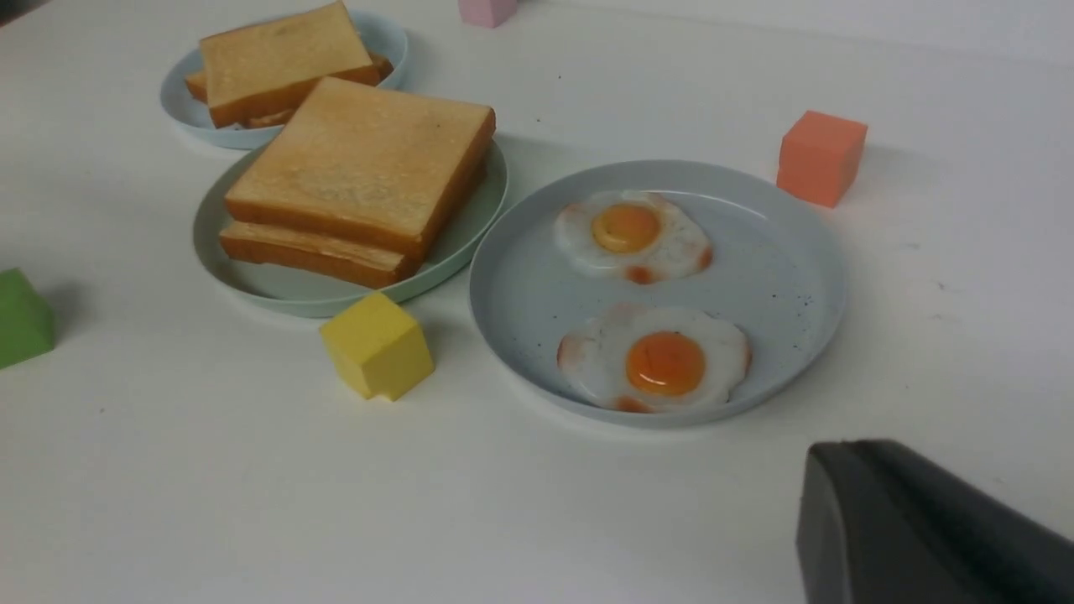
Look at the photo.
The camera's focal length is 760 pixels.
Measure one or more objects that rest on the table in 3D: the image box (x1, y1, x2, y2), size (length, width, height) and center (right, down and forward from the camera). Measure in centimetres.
yellow cube: [320, 292, 434, 401], [3.9, 3.5, 3.6], [-7.6, 2.7, 36.6] cm
gray round plate: [470, 160, 847, 428], [17.7, 17.6, 1.6], [6.0, -1.3, 39.7] cm

